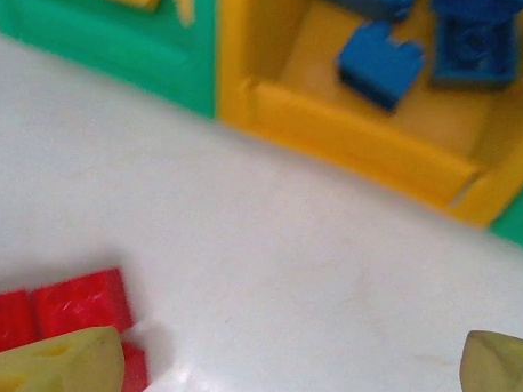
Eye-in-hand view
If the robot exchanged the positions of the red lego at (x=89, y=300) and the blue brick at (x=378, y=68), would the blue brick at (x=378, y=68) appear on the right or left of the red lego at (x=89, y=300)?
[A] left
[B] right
[A] left
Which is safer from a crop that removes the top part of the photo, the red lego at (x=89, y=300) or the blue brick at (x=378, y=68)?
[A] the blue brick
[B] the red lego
[B] the red lego
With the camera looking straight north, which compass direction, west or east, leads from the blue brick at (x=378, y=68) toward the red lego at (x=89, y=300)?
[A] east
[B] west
[B] west
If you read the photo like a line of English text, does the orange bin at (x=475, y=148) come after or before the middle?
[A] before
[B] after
[B] after
